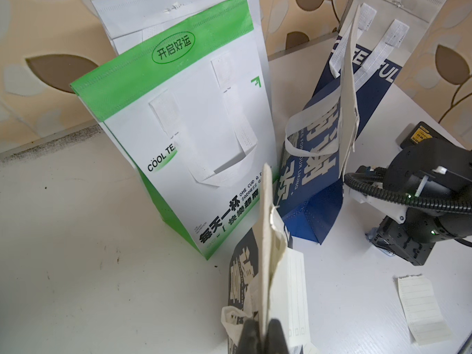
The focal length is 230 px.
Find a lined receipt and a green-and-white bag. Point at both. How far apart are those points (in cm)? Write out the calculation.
Lined receipt: at (428, 327), depth ≈ 39.0 cm
Green-and-white bag: at (177, 99), depth ≈ 24.0 cm
Gap in the image plane ≈ 47.3 cm
Depth gap = 39.0 - 24.0 = 15.0 cm
Straight-line distance = √(gap in the image plane² + depth gap²) = √(47.3² + 15.0²) = 49.6 cm
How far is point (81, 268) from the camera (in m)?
0.360
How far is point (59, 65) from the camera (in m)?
0.397
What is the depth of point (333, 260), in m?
0.417
